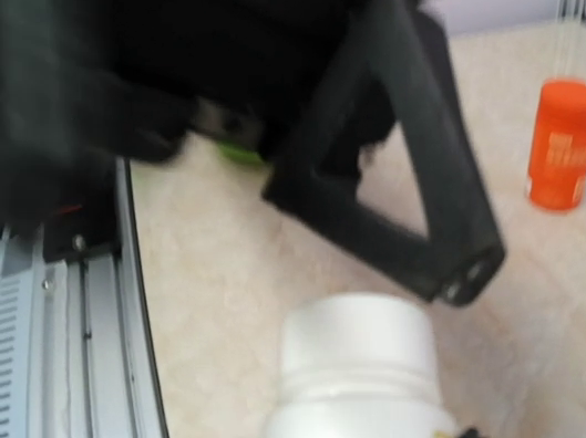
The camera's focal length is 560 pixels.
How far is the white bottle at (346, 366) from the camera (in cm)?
9.3
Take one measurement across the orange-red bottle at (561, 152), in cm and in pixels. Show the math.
True size ≈ 11.6 cm
Opposite edges: (552, 210), (574, 79)
Size in the image = √((574 - 552)² + (210 - 79)²) = 133 px
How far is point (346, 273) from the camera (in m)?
0.44
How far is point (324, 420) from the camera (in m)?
0.08
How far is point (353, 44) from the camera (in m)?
0.14
